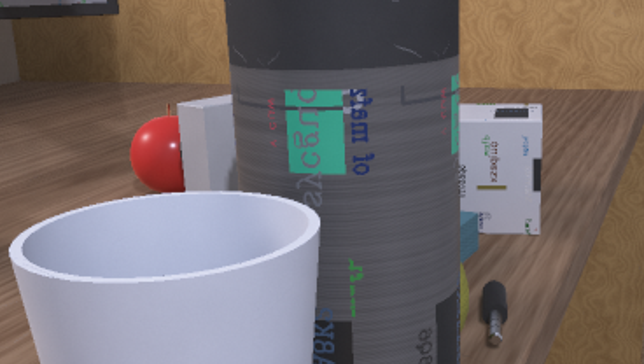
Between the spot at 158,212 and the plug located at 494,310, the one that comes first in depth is the spot at 158,212.
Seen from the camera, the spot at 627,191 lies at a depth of 1.20 m.
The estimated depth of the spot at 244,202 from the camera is 0.27 m.
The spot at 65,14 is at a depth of 0.88 m.
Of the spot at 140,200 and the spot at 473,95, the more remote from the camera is the spot at 473,95.
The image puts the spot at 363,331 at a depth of 0.28 m.
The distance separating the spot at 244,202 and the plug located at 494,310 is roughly 0.21 m.
